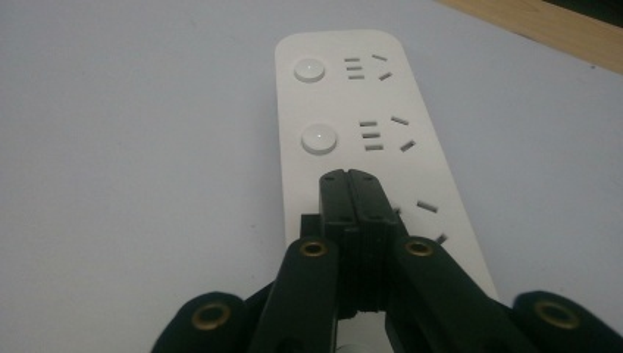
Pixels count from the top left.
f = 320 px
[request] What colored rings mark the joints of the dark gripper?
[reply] Brass or gold-colored rings
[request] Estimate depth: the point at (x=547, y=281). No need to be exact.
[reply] approx. 13 cm
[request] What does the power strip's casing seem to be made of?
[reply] Smooth plastic
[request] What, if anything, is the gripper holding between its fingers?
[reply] The gripper does not appear to be holding anything.
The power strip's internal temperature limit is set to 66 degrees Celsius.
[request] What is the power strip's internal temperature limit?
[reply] 66 degrees Celsius
